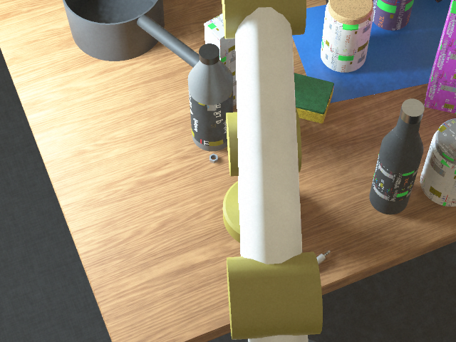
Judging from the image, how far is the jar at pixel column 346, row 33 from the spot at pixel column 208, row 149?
around 0.29 m
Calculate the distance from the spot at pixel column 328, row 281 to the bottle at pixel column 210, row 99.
around 0.32 m
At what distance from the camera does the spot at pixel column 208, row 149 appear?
around 1.44 m
